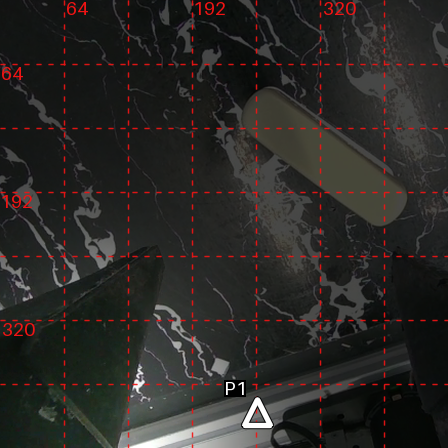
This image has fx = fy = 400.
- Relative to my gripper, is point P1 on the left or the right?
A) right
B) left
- B
